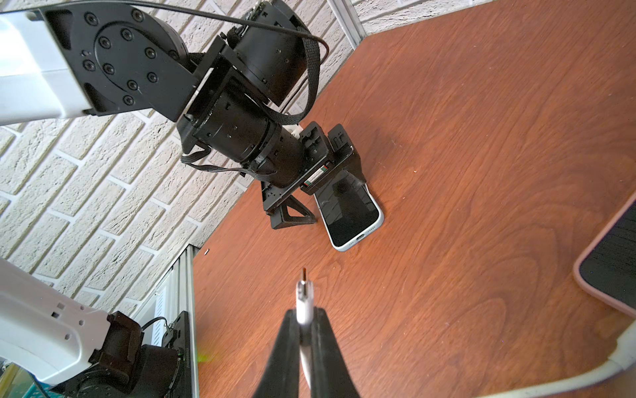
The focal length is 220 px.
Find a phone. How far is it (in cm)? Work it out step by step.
Location: (352, 214)
Endpoints: (323, 222), (370, 194)
Span in pixels = sqrt((370 - 323)^2 + (222 - 194)^2) = 55 px
Actual span ≈ 7.6 cm
Distance from the camera = focal length * actual span / span in pixels = 220 * 7.6 / 55 = 30.4 cm
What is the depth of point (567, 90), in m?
0.211
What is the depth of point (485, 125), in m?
0.247
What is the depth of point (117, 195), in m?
0.514
